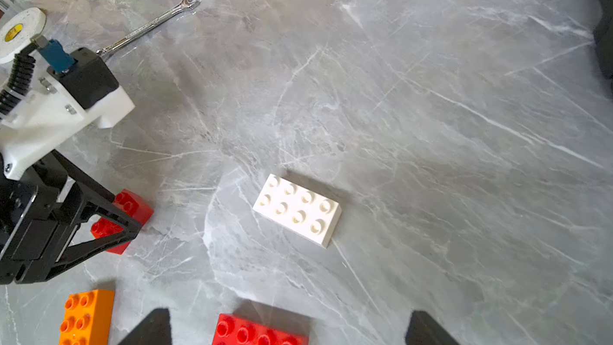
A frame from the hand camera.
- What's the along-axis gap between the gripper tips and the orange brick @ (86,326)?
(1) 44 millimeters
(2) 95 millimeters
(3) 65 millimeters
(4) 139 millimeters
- (2) 95 millimeters
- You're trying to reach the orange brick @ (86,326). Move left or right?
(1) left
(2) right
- (1) left
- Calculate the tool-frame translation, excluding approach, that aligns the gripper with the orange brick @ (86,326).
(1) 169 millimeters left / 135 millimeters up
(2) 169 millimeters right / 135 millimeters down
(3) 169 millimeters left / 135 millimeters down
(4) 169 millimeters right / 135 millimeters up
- (3) 169 millimeters left / 135 millimeters down
